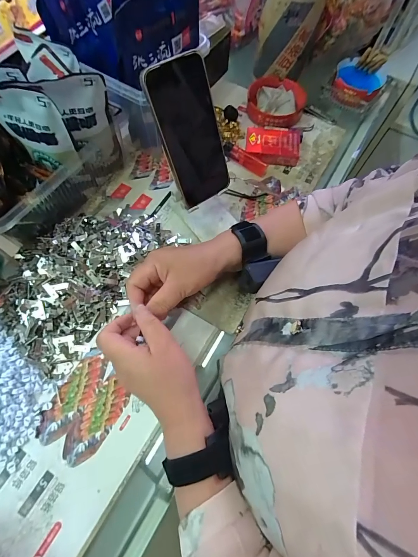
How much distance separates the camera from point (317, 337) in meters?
0.22

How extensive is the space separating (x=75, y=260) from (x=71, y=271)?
0.02 m

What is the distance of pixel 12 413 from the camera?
319 mm

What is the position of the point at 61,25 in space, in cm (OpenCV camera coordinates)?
(-19.8, -34.0, 38.6)

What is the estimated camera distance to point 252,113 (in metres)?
0.51

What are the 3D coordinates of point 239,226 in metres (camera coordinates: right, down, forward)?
(0.038, -0.064, 0.356)

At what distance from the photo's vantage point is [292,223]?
0.36m

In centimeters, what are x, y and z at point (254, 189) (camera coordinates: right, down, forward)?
(7.2, -14.1, 45.7)

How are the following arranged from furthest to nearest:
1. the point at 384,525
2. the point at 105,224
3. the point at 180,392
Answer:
the point at 105,224
the point at 180,392
the point at 384,525

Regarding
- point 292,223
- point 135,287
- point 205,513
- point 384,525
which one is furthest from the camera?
point 292,223

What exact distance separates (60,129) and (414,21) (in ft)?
2.27

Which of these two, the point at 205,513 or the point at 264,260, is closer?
the point at 205,513

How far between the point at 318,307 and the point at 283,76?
475 mm

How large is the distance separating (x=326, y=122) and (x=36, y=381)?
60.8cm

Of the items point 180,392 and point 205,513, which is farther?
point 180,392

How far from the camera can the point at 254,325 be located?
11.20 inches

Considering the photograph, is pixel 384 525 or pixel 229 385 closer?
pixel 384 525

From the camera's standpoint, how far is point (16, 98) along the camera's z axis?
12.83 inches

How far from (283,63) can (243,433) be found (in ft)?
1.88

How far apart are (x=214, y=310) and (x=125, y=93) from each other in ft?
1.02

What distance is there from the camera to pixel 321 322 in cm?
23.2

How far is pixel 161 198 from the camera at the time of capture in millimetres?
454

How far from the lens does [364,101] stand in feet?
1.65
